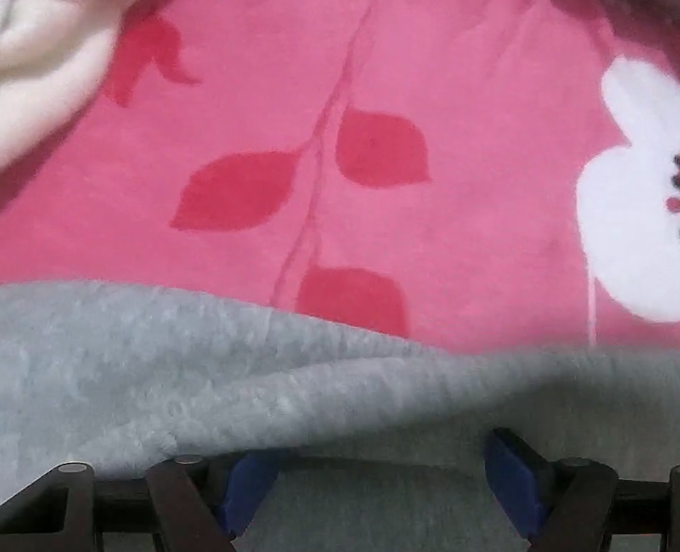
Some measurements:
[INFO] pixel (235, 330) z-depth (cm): 16
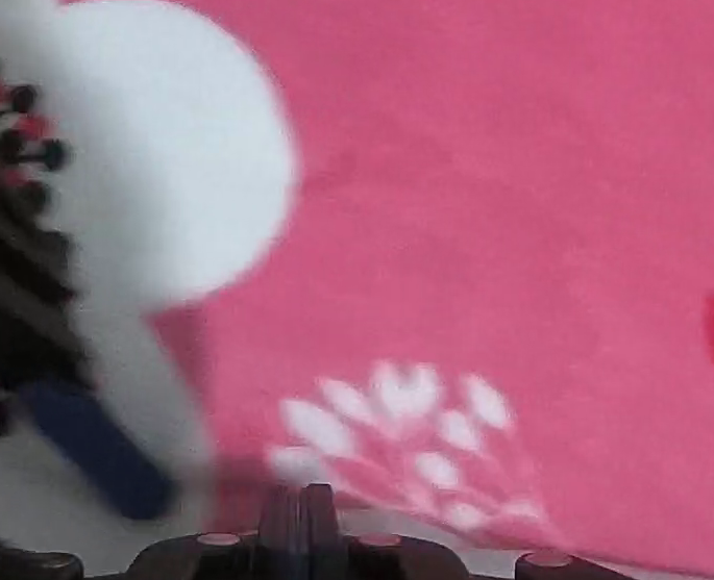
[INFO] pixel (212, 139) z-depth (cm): 24
